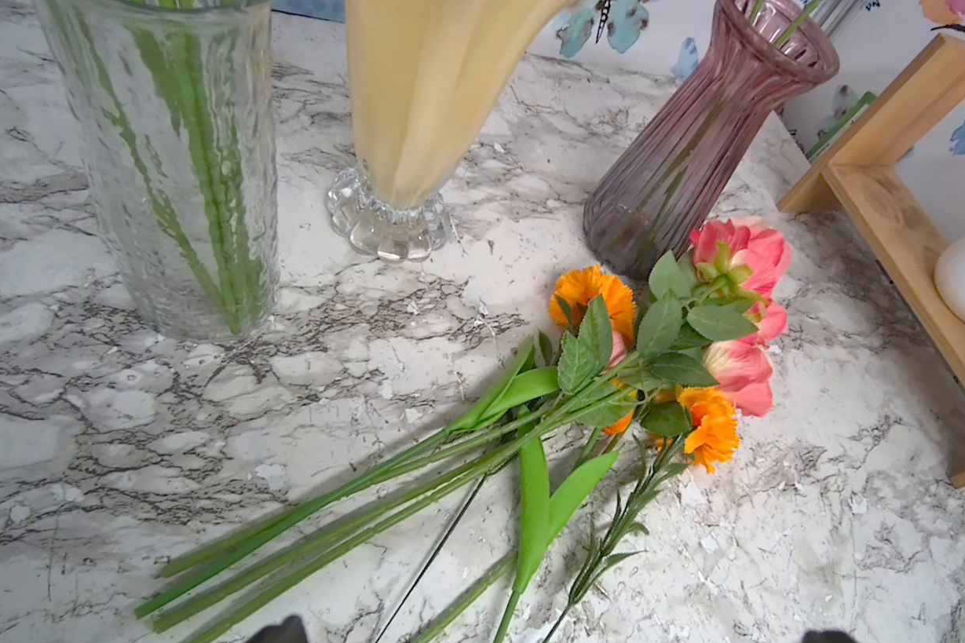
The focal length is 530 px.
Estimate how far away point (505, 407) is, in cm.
34.7
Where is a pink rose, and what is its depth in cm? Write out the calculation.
Pixel: (740, 366)
Endpoints: (723, 341), (770, 408)
Span in pixels = sqrt((770 - 723)^2 + (408 - 341)^2) = 82 px
True span: about 5.9 cm
Depth = focal length * true span / span in pixels = 530 * 5.9 / 82 = 38.1 cm
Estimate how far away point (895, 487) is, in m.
0.52
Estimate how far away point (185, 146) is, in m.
0.21
